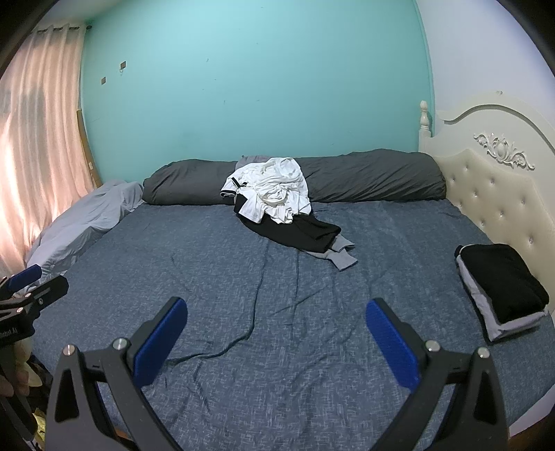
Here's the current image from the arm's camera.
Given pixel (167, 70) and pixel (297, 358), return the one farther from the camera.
pixel (167, 70)

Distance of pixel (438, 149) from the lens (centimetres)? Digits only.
83.1

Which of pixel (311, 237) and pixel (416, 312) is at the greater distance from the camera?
pixel (311, 237)

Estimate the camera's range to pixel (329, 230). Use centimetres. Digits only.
73.8

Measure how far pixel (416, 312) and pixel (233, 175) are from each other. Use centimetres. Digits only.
95.0

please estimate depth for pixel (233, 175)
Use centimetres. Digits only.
101.3

